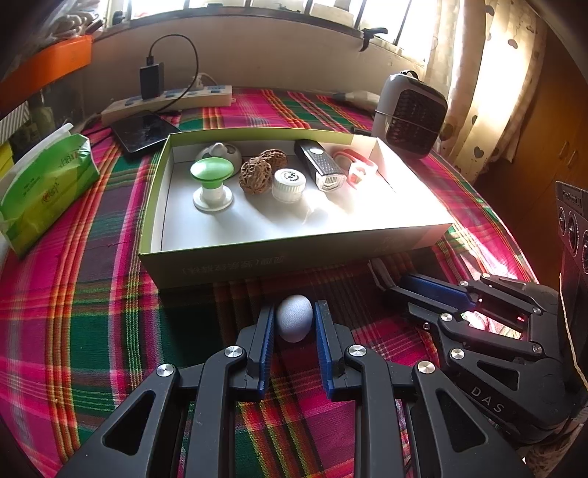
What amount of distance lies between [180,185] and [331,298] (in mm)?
158

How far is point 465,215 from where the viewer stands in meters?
0.259

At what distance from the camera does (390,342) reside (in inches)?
5.15

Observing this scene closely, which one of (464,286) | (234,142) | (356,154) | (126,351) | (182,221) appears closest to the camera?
(126,351)

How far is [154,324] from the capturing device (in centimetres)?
11.0

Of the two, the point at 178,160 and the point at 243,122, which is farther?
the point at 243,122

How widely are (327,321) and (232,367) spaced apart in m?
0.047

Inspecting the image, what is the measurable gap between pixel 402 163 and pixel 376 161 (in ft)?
0.145

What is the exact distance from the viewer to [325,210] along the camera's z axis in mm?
192

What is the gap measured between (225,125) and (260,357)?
0.297 meters

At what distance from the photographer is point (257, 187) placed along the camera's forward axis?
172 mm

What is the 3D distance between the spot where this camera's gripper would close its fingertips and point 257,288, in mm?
26

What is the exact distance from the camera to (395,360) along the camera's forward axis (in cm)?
12.3

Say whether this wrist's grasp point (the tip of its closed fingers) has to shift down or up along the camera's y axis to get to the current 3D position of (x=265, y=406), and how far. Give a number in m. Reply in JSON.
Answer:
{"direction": "down", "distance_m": 0.047}

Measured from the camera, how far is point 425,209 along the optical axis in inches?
7.74

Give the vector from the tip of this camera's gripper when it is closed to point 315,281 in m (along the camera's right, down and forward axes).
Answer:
(0.015, -0.014, 0.018)

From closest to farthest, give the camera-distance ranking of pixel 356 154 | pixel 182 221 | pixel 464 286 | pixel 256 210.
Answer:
pixel 464 286 < pixel 182 221 < pixel 256 210 < pixel 356 154

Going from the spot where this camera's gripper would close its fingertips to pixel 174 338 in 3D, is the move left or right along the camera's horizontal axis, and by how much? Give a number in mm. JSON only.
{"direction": "left", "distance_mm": 67}

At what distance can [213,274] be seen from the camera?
124 mm

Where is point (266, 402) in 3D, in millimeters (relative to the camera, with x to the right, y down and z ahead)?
(-14, 79, 98)

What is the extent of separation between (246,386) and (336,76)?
25.50 inches

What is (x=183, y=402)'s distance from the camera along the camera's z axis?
61 mm

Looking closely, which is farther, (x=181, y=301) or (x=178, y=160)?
(x=178, y=160)

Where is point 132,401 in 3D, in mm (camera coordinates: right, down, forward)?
(-51, 48, 45)

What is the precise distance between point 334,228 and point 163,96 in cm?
38.2

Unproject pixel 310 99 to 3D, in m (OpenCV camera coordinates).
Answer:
(0.039, -0.345, 0.433)

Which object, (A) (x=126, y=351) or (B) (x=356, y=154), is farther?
(B) (x=356, y=154)
